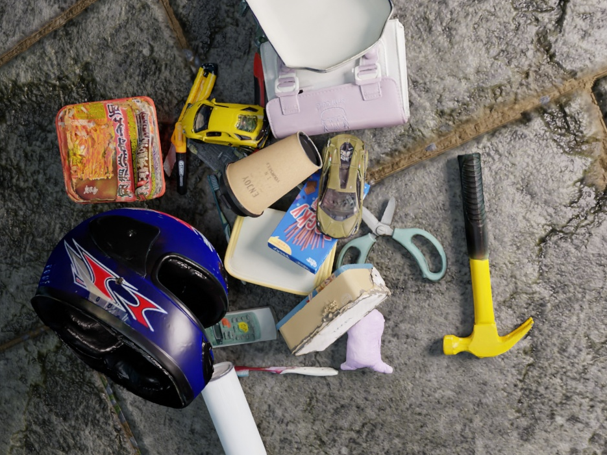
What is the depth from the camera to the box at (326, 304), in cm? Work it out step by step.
Opposite edges: (287, 345), (377, 270)
Physical size across the view ≈ 17.6 cm
Apparent size = √((377 - 287)² + (345 - 270)²) = 117 px
Focal length ≈ 600 px
Distance = focal length × physical size / apparent size = 600 × 17.6 / 117 = 90.3 cm
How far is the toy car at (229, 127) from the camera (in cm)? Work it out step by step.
Opposite edges: (178, 121), (268, 135)
Physical size across the view ≈ 13.9 cm
Apparent size = √((268 - 178)² + (135 - 121)²) = 91 px
Distance = focal length × physical size / apparent size = 600 × 13.9 / 91 = 91.6 cm
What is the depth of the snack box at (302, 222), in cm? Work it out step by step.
Opposite edges: (318, 172), (270, 248)
Physical size across the view ≈ 13.4 cm
Apparent size = √((318 - 270)² + (248 - 172)²) = 90 px
Distance = focal length × physical size / apparent size = 600 × 13.4 / 90 = 89.3 cm
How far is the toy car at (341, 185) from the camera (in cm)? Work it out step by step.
Opposite edges: (348, 134), (336, 238)
Physical size across the view ≈ 15.3 cm
Apparent size = √((348 - 336)² + (238 - 134)²) = 105 px
Distance = focal length × physical size / apparent size = 600 × 15.3 / 105 = 87.4 cm
